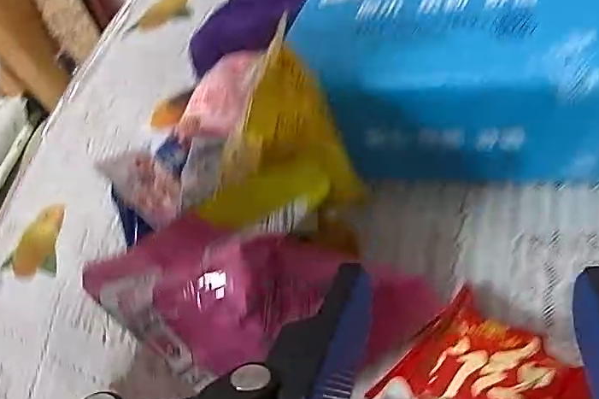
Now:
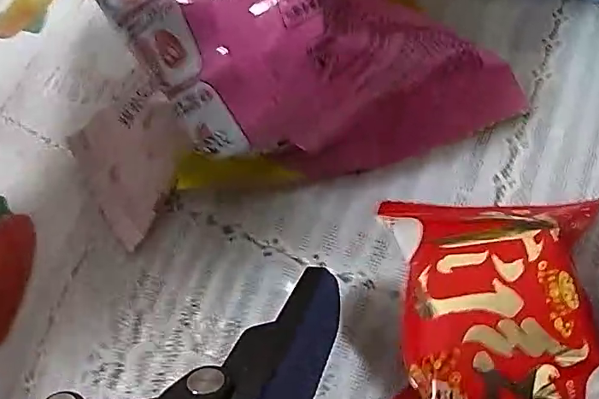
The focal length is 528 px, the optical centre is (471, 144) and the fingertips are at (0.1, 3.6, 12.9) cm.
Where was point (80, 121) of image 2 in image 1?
[114, 358]
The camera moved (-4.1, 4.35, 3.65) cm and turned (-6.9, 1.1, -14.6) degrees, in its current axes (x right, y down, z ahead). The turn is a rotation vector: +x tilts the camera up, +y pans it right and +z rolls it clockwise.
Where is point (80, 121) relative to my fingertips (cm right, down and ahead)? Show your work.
Same point in image 1: (114, 358)
Lens distortion: too large to triangulate
Estimated depth ~ 16.8 cm
Right of the camera ~ -15.6 cm
Down from the camera ~ -0.9 cm
From the fingertips = (right, down, depth) - fingertips = (-15.6, -0.9, 16.8) - (0.1, 3.6, 12.9) = (-15.7, -4.5, 3.9) cm
Between the fingers? no
